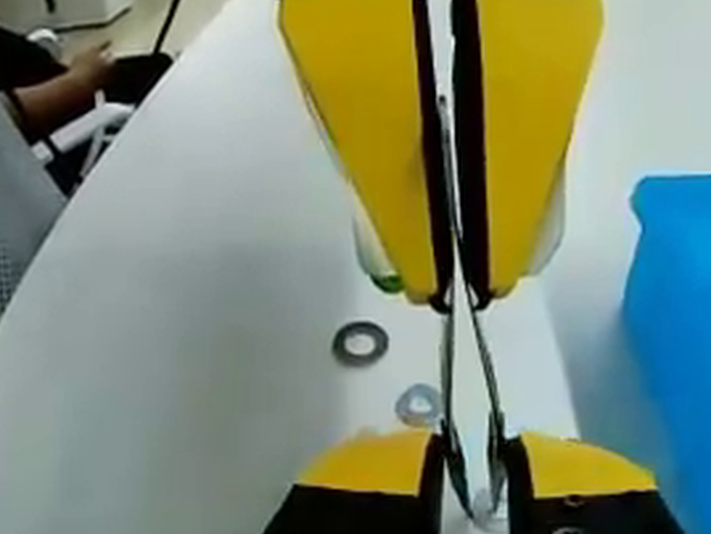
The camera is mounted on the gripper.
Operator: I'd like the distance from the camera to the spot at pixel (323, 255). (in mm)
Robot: 233 mm
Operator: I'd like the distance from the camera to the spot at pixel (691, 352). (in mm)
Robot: 135 mm
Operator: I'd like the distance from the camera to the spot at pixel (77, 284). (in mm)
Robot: 230 mm
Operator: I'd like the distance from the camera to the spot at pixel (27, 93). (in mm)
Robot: 649 mm
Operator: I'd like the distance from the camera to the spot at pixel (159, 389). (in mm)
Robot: 188 mm
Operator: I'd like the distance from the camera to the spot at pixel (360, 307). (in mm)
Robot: 210 mm
